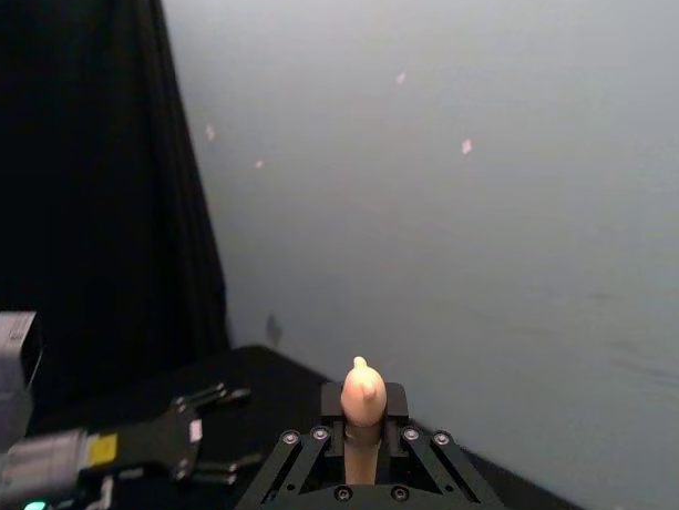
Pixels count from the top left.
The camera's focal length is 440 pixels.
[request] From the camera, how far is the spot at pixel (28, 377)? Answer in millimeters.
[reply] Somewhere near 300 mm.
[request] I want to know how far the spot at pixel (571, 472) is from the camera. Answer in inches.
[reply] Around 16.9 in.
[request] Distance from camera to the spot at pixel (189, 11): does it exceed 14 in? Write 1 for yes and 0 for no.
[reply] 1
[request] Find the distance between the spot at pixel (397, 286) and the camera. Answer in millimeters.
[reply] Roughly 571 mm.
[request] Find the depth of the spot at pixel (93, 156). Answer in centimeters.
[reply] Depth: 89.4 cm.
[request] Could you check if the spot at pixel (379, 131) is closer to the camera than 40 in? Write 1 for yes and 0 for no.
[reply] 1
